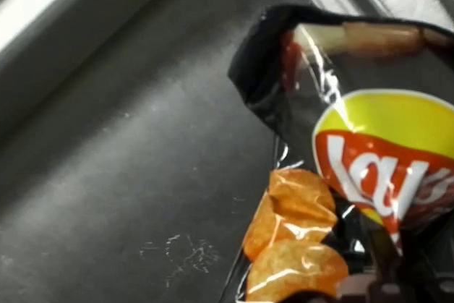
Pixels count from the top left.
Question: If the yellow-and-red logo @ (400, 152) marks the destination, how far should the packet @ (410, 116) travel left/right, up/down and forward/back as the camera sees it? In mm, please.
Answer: 2 mm to the left; 10 mm down; 1 mm forward

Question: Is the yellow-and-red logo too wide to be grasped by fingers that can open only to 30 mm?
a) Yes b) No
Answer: a

